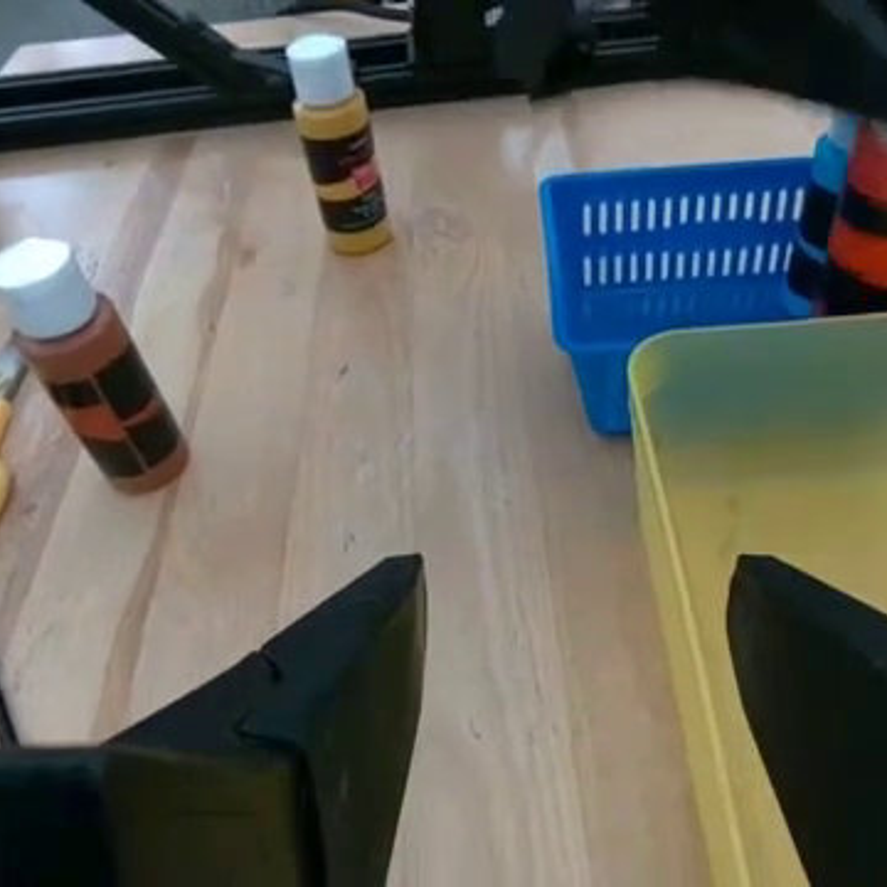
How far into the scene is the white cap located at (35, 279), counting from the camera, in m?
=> 0.246m
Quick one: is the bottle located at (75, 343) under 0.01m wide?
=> no
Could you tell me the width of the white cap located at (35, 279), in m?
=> 0.024m
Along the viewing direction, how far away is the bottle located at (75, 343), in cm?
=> 26.1cm
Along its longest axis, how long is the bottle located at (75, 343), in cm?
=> 10.1cm
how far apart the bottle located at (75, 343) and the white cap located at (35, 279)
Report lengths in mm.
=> 24mm
